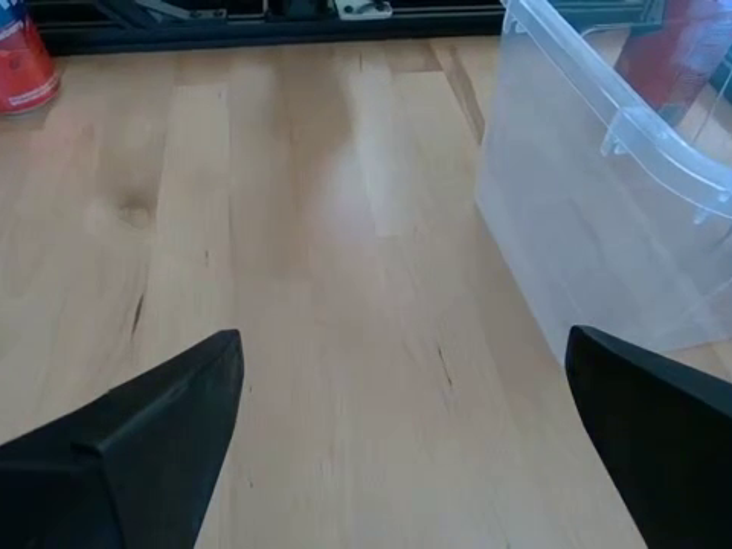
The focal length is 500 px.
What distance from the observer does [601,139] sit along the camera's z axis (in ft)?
0.63

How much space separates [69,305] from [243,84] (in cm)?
23.9

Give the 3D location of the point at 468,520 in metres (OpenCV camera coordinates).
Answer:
(0.047, 0.111, 0.223)

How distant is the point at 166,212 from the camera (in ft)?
1.07

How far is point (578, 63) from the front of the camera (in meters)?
0.18

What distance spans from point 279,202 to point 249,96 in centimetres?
12.9

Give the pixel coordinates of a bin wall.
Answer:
[638,168]

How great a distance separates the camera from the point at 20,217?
32.0 cm

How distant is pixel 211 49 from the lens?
17.94 inches

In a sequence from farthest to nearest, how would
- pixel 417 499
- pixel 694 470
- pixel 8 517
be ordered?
pixel 417 499
pixel 694 470
pixel 8 517

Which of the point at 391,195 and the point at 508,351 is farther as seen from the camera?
the point at 391,195

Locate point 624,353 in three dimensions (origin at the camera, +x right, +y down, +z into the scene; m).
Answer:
(0.048, 0.015, 0.092)

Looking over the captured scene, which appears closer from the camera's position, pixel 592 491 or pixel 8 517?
pixel 8 517

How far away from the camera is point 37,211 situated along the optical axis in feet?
1.06

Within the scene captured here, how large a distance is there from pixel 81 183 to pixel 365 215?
0.20m

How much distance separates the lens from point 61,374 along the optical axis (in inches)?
10.05

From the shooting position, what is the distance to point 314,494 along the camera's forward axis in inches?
8.90

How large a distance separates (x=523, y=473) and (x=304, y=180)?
0.23 m
